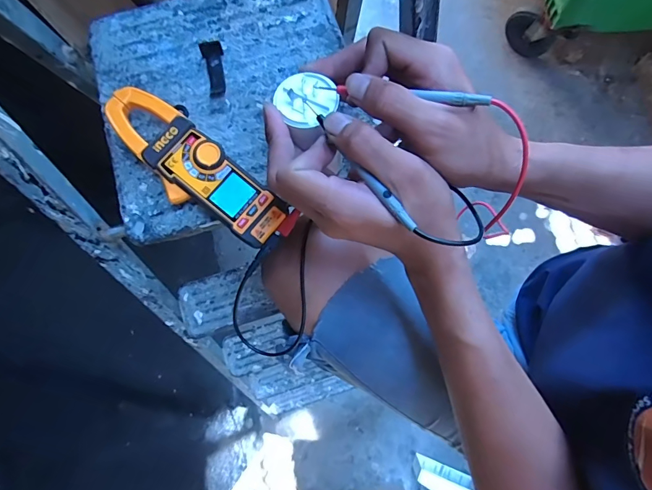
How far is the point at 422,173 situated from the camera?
0.882 feet

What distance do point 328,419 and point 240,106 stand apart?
118.7 centimetres

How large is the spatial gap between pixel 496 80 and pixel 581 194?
1.485 m

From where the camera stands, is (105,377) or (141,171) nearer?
(141,171)

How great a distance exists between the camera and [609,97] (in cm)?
151.7

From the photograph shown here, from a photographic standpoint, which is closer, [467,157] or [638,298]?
[467,157]

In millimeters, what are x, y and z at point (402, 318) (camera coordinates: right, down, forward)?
(77, 73, 403)

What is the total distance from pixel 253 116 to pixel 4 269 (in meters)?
0.694

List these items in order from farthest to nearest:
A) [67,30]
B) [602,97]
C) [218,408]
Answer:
[602,97], [218,408], [67,30]

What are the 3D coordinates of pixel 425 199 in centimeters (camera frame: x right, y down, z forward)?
(6.9, -3.2, 27.4)

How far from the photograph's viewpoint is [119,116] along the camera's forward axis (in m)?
0.368

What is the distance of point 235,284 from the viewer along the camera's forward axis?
1.918 feet

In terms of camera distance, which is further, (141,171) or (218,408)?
(218,408)

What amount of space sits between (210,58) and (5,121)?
19.3 cm

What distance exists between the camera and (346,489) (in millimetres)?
1272

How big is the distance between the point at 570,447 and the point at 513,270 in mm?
1178

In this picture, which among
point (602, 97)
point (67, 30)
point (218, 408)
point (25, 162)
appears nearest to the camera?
point (25, 162)

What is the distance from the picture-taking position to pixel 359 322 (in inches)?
15.60

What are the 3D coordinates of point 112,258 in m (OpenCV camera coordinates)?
(-0.211, 0.013, 0.407)

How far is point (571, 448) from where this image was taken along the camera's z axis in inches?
12.70

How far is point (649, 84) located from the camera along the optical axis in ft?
4.760

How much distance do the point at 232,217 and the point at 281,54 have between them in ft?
0.607

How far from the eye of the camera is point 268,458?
1303 millimetres
